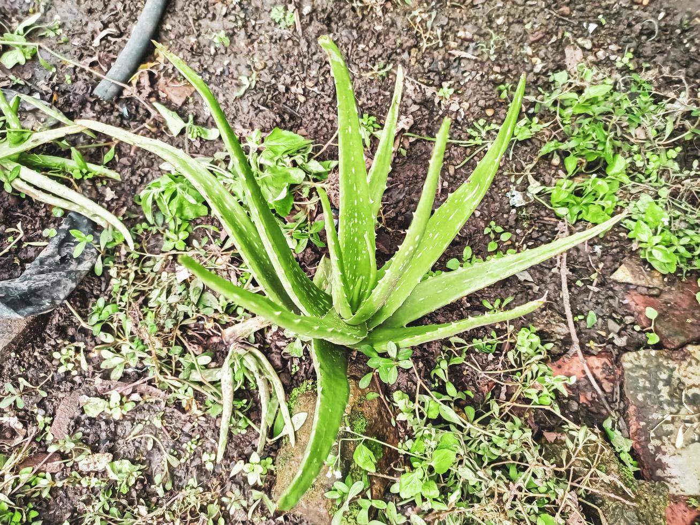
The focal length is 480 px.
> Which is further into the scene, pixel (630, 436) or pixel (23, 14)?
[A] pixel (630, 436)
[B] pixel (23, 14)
[B] pixel (23, 14)
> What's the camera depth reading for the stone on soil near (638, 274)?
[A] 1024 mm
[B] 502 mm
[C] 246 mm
[B] 502 mm
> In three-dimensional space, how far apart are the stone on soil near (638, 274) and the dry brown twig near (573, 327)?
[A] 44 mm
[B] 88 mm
[B] 88 mm
